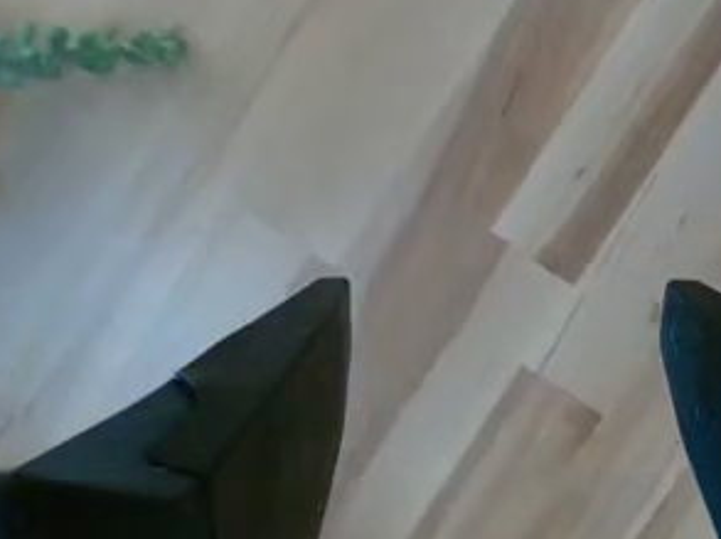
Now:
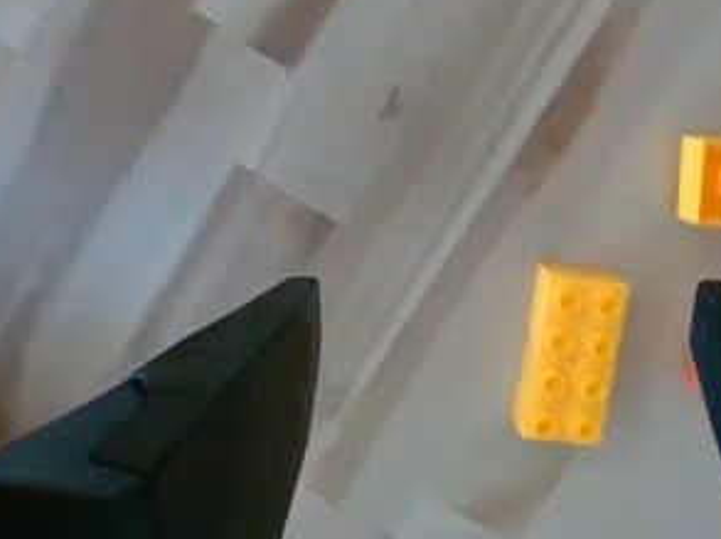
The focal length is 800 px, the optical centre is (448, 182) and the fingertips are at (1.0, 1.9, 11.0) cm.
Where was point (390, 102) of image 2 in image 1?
[655, 309]
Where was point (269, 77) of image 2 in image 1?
[554, 288]
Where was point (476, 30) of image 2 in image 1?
out of view
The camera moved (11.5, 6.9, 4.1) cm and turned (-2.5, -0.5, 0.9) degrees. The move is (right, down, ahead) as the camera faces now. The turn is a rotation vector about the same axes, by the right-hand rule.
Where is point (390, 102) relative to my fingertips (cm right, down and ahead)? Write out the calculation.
Same point in image 1: (655, 309)
Lens distortion: small
With the camera's turn undone = (655, 309) rotated by (2.5, 0.5, -0.9) degrees = (663, 270)
Disparity in x = 663 − 390 = 273 px
Pixels from centre = 663 − 448 = 215 px
Depth = (focal length × move right − pixels from centre × move ahead) / disparity = (800 × 11.5 − 215 × 4.1) / 273 = (9200 − 881.5) / 273 = 8318.5 / 273 = 30.5 cm
Right of the camera = (x − centre x) × depth / focal length = (390 − 448) × 30.5 / 800 = -2.2 cm
Down from the camera = (y − centre y) × depth / focal length = (102 − 182) × 30.5 / 800 = -3.0 cm
Offset = (right, down, depth) − fingertips = (-2.2, -3.0, 30.5) − (1.0, 1.9, 11.0) = (-3.2, -4.9, 19.5) cm
Between the fingers? no
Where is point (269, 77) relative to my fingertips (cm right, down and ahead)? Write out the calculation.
Same point in image 1: (554, 288)
Lens distortion: small
With the camera's turn undone = (554, 288) rotated by (2.5, 0.5, -0.9) degrees = (562, 251)
Disparity in x = 562 − 269 = 293 px
Pixels from centre = 562 − 448 = 114 px
Depth = (focal length × move right − pixels from centre × move ahead) / disparity = (800 × 11.5 − 114 × 4.1) / 293 = (9200 − 467.4) / 293 = 8732.6 / 293 = 29.8 cm
Right of the camera = (x − centre x) × depth / focal length = (269 − 448) × 29.8 / 800 = -6.7 cm
Down from the camera = (y − centre y) × depth / focal length = (77 − 182) × 29.8 / 800 = -3.9 cm
Offset = (right, down, depth) − fingertips = (-6.7, -3.9, 29.8) − (1.0, 1.9, 11.0) = (-7.7, -5.8, 18.8) cm
Between the fingers? no
